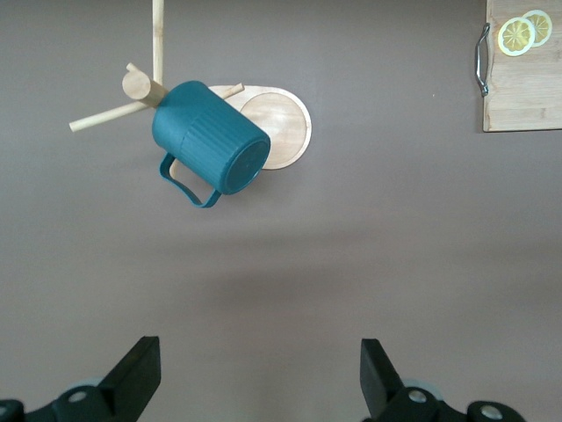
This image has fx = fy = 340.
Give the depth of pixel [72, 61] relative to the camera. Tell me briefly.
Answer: Roughly 54.5 centimeters.
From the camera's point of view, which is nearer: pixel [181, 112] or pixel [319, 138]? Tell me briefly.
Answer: Going with pixel [181, 112].
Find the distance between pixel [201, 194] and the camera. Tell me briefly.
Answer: About 58.9 centimeters from the camera.
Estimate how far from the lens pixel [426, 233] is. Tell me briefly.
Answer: Roughly 61.7 centimeters.
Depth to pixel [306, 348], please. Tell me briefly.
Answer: It's about 64.3 centimeters away.
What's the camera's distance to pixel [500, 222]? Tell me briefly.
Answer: Its depth is about 61.9 centimeters.
